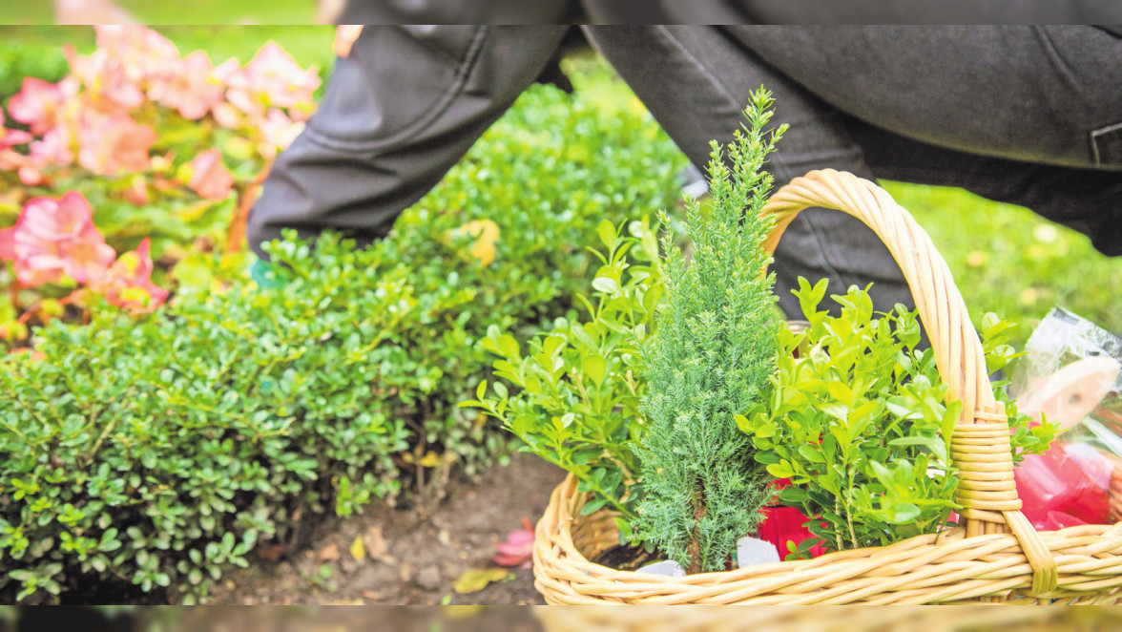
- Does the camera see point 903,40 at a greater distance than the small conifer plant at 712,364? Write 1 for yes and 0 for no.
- 1
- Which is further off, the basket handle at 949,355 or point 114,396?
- Point 114,396.
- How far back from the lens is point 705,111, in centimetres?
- 78.4 cm.
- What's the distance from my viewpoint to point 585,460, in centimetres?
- 64.0 cm.
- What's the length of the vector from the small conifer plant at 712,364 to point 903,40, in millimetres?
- 330 mm.
